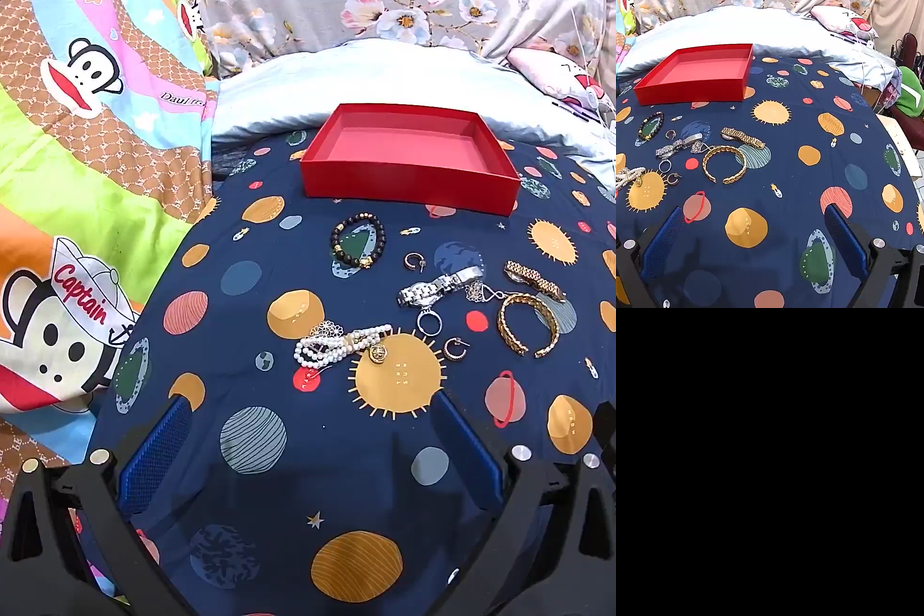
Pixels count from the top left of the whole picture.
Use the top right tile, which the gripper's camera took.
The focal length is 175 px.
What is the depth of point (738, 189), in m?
0.21
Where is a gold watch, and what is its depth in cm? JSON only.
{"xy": [743, 137], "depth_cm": 25.6}
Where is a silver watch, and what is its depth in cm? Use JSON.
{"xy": [674, 146], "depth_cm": 24.2}
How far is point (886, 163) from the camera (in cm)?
23.6
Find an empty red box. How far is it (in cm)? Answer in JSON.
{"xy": [694, 91], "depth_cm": 30.0}
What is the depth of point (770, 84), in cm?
35.9
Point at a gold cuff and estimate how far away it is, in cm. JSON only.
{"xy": [724, 163], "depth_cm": 23.6}
